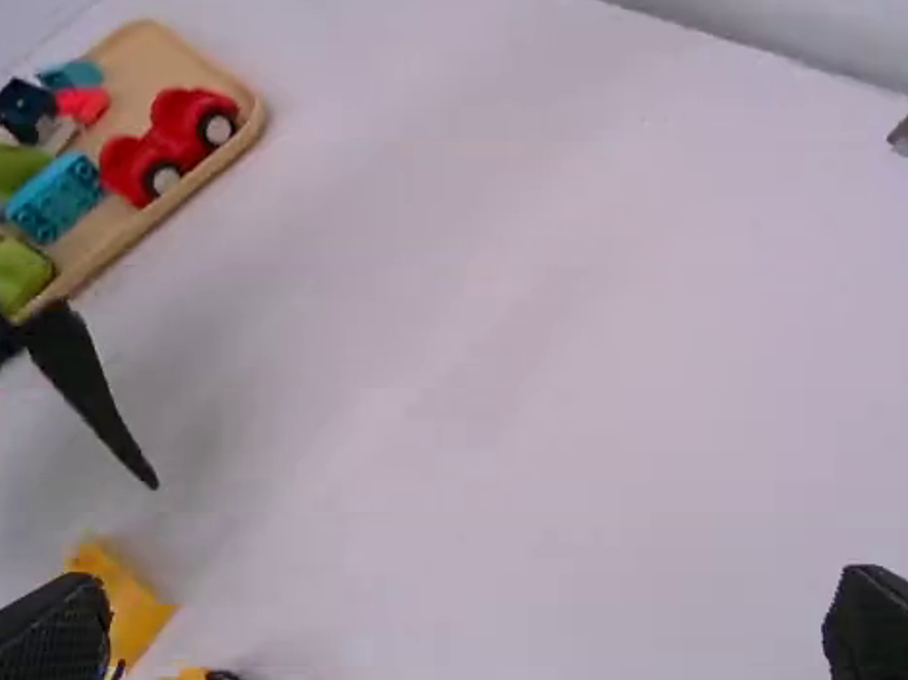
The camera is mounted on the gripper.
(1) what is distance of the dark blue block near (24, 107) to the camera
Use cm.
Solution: approximately 54.1 cm
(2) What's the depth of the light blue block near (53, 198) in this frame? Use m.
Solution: approximately 0.497 m
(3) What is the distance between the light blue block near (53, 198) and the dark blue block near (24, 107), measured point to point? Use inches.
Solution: approximately 3.8 in
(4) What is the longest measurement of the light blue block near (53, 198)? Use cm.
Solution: approximately 6.3 cm
